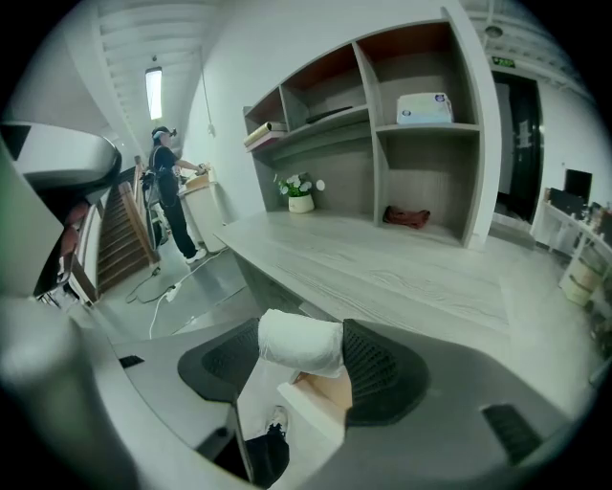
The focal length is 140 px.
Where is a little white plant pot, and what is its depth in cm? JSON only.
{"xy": [300, 205], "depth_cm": 62.6}
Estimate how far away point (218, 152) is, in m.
1.148
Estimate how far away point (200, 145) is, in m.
1.415
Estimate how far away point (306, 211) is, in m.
0.637
